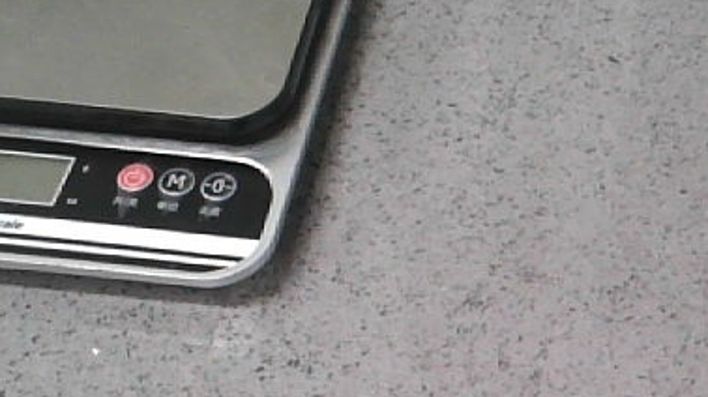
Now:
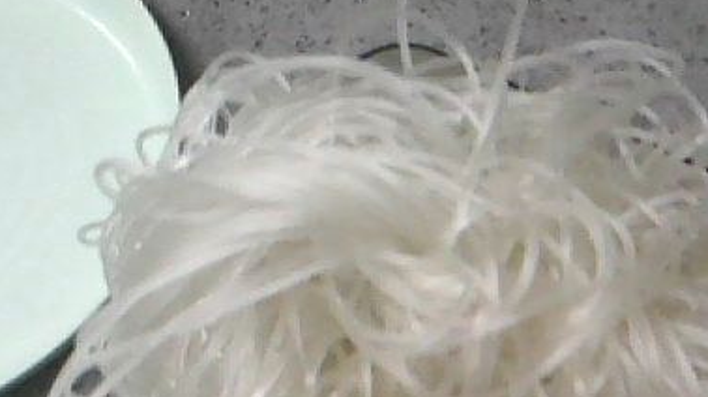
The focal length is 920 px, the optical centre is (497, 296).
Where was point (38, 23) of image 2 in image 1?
out of view
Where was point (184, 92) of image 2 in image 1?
out of view
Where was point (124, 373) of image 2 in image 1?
out of view
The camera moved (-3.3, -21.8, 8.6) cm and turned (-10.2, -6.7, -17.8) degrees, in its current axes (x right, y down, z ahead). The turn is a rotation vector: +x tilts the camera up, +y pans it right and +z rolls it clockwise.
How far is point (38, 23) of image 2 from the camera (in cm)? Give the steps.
In image 1: out of view, so can't triangulate
Depth ≈ 31.3 cm
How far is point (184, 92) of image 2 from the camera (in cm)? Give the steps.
In image 1: out of view, so can't triangulate
Depth ≈ 31.4 cm
